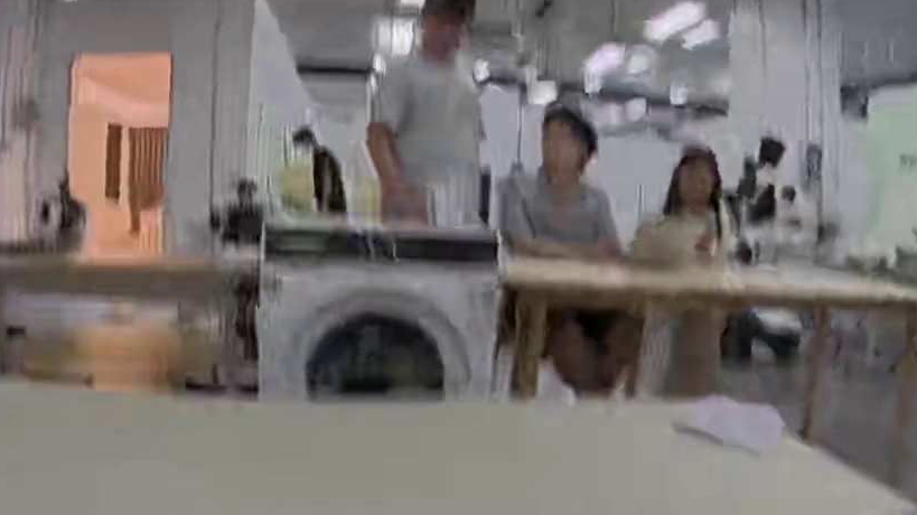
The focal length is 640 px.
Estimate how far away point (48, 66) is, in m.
5.91
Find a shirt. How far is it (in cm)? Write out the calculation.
Location: (423, 101)
Edges: (381, 125), (481, 130)
Size in pixels = √((481 - 381)² + (130 - 125)²) = 100 px
Physical size ≈ 34.5 cm
Distance from the camera = focal length × physical size / size in pixels = 640 × 34.5 / 100 = 220.8 cm
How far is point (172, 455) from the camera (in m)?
0.78
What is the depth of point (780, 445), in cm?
86.0
